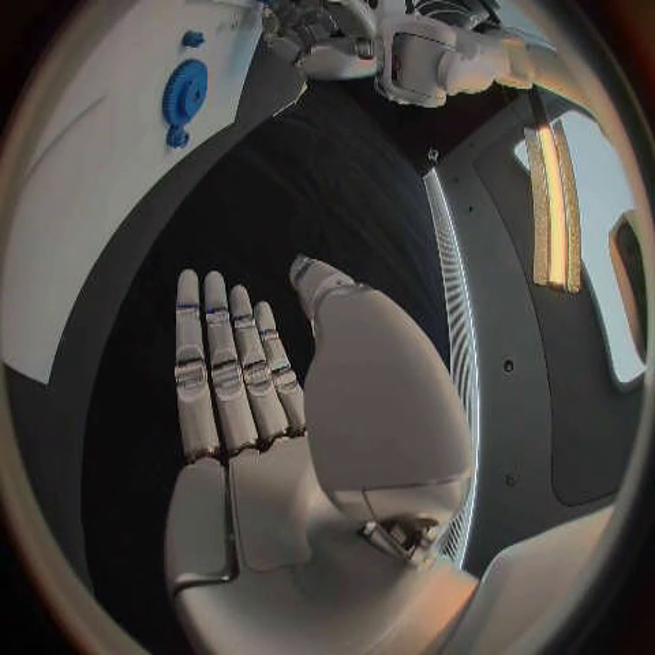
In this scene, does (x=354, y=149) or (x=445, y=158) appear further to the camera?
(x=445, y=158)

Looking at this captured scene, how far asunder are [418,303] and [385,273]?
0.349 m

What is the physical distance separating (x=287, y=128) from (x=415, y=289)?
47.94 inches

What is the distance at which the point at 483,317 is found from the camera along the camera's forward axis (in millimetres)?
1215

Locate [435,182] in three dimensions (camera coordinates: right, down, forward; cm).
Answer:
(156.7, -160.0, 195.3)

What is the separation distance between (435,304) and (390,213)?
0.693 metres

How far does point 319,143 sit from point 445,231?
1529mm

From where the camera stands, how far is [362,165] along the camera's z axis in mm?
1209

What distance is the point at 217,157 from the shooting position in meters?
0.273

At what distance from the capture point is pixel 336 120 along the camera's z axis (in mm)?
1212

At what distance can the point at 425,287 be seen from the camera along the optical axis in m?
1.291

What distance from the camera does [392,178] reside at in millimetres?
1450

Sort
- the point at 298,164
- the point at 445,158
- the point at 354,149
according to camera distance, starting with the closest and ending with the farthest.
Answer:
the point at 298,164 → the point at 354,149 → the point at 445,158

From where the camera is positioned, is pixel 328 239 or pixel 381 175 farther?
pixel 381 175

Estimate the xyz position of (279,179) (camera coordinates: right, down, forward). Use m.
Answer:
(-0.212, -0.575, 0.773)

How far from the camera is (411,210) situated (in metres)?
1.492

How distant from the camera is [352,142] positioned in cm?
124.1

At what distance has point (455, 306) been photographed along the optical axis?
54.02 inches

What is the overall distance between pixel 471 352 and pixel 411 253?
0.839m

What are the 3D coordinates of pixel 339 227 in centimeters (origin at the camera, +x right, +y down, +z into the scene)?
(8.8, -42.3, 91.8)

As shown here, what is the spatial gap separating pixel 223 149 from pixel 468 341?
1.782m

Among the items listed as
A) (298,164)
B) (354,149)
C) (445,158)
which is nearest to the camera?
(298,164)

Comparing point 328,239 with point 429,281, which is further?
point 429,281
